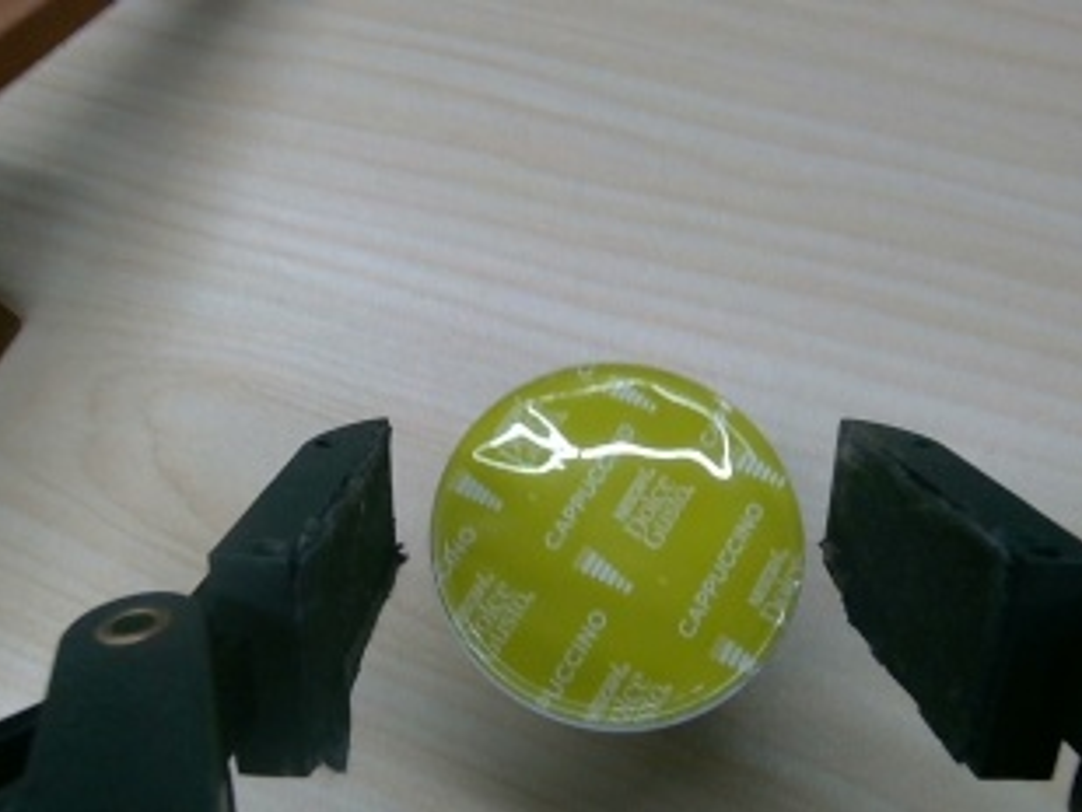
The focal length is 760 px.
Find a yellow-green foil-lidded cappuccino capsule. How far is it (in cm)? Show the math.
Position in the image: (621, 530)
Endpoints: (484, 414), (747, 677)
Apparent size = √((747 - 484)² + (677 - 414)²) = 372 px
Real size ≈ 4.5 cm
Depth = focal length · real size / apparent size = 760 · 4.5 / 372 = 9.2 cm
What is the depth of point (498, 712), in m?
0.131
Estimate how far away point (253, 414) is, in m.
0.157
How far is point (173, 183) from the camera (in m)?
0.183
